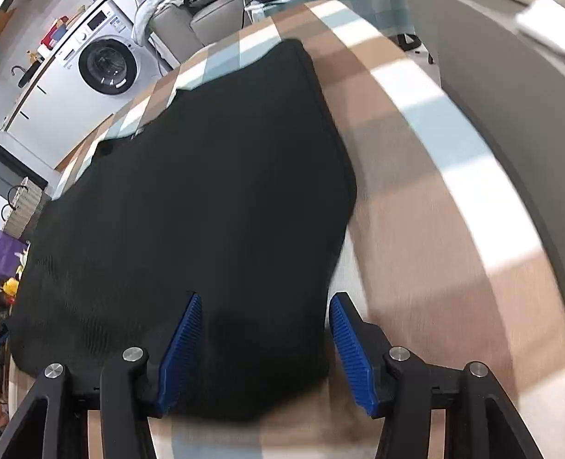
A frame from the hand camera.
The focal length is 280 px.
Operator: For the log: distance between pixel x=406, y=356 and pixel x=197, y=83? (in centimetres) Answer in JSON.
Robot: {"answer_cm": 45.8}
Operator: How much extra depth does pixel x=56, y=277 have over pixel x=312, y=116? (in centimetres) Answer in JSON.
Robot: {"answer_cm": 7.0}
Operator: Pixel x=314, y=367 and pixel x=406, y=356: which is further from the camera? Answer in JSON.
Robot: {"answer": "pixel x=314, y=367"}
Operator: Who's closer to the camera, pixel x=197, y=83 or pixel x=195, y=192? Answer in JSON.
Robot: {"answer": "pixel x=195, y=192"}
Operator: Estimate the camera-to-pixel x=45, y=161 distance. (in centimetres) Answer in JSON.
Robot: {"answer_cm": 257.3}
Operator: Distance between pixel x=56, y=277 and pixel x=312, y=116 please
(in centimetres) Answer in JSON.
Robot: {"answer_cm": 36.8}
